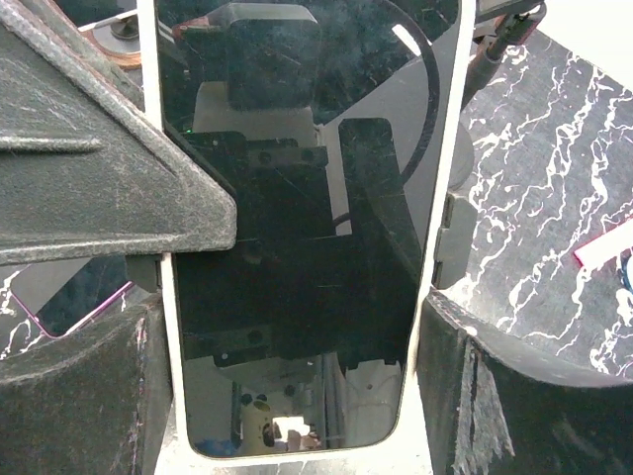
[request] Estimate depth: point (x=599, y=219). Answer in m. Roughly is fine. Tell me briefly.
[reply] Looks like 0.48 m.
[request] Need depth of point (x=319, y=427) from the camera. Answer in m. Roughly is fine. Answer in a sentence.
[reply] Point (x=319, y=427) sits about 0.13 m away.
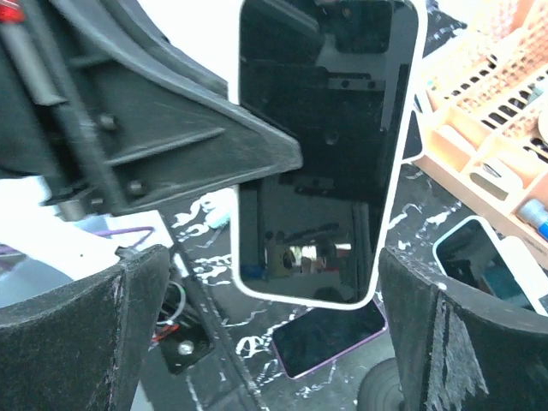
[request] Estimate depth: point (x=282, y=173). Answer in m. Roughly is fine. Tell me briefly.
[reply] Looks like 0.17 m.
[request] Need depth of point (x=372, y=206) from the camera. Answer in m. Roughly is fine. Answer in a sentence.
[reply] Point (x=372, y=206) sits about 0.17 m away.
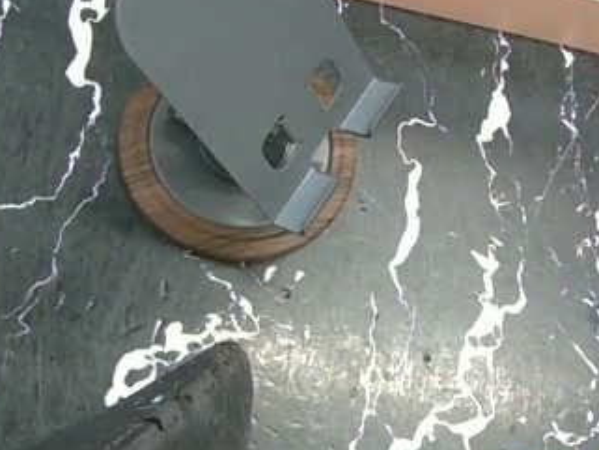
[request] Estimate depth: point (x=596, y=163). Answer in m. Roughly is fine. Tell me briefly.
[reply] Looks like 0.37 m.
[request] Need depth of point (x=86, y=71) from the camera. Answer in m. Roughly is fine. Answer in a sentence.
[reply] Point (x=86, y=71) sits about 0.35 m away.
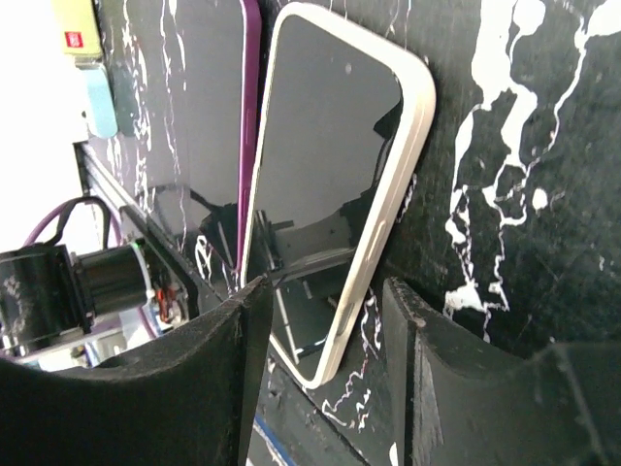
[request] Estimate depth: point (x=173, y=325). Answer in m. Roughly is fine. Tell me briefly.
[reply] Looks like 0.42 m.
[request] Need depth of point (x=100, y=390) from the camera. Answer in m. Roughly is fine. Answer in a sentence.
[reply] Point (x=100, y=390) sits about 0.05 m away.
